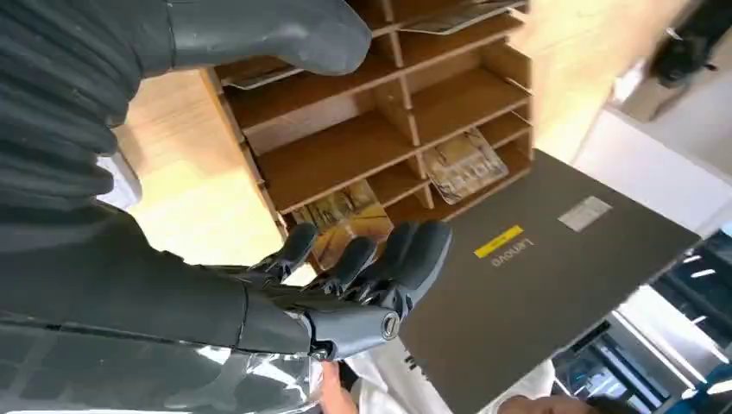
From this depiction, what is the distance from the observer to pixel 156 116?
26.0 centimetres

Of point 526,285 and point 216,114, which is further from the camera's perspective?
point 526,285

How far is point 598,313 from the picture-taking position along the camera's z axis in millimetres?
397

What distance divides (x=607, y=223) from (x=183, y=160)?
1.598 ft

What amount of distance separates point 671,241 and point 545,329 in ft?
0.631

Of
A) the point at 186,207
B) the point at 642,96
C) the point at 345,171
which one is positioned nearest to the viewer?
the point at 345,171

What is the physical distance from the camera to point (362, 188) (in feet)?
0.832

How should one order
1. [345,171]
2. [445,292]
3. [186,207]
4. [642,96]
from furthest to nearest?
[642,96] → [445,292] → [186,207] → [345,171]

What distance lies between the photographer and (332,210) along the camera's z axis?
0.248 metres

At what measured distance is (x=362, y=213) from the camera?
0.249m

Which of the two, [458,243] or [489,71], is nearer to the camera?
[489,71]

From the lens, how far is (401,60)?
0.714ft

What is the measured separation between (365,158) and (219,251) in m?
0.235

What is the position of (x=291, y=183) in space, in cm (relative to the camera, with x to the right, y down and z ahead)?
(-4.7, -1.7, 23.4)

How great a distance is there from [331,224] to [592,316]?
323 millimetres

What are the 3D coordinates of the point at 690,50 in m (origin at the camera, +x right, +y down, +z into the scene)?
(0.525, -0.259, 0.601)

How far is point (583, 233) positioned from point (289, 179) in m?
0.400

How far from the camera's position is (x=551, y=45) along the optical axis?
451 millimetres

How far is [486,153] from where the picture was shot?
0.875 feet

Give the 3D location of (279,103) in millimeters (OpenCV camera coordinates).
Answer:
(-48, -58, 205)

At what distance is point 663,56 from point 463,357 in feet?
2.058

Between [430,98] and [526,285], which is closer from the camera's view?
[430,98]

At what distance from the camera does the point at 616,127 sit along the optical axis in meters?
0.662
